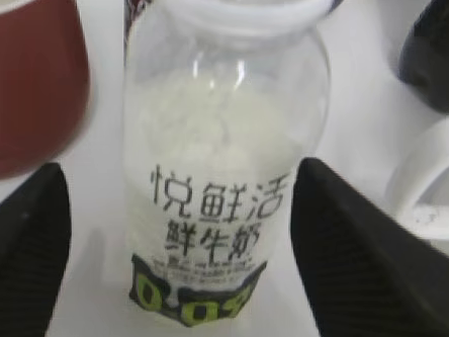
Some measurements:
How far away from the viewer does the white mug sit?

In camera coordinates, the white mug has a depth of 18.9 centimetres.

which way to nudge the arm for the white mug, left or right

To bring the tool in line with the white mug, nudge it right.

